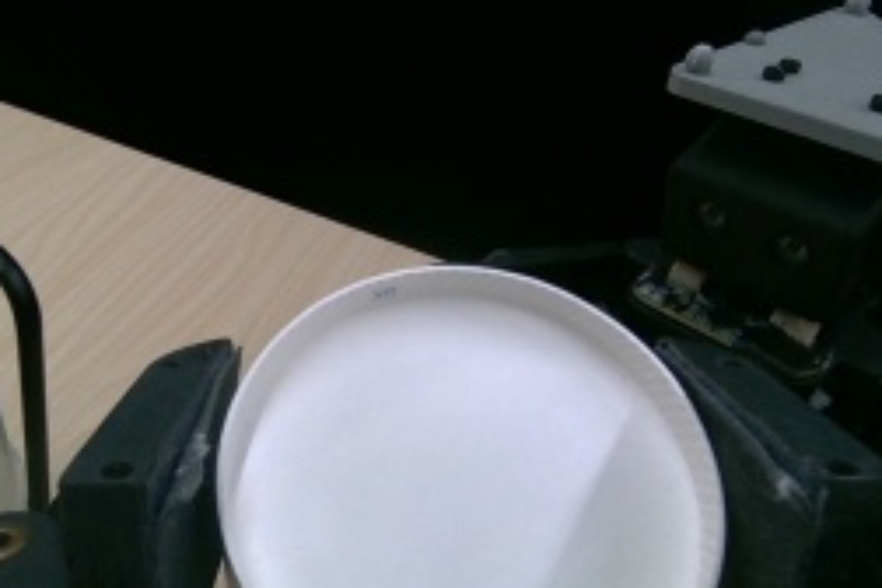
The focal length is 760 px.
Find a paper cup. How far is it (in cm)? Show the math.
Location: (470, 484)
Edges: (222, 516), (722, 516)
Size in the image = 722 − 222 = 500 px
Real size ≈ 5.2 cm
Depth = focal length × real size / size in the image = 760 × 5.2 / 500 = 7.9 cm
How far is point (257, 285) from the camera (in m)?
0.441
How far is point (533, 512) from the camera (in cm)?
8.2
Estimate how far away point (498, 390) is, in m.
0.087
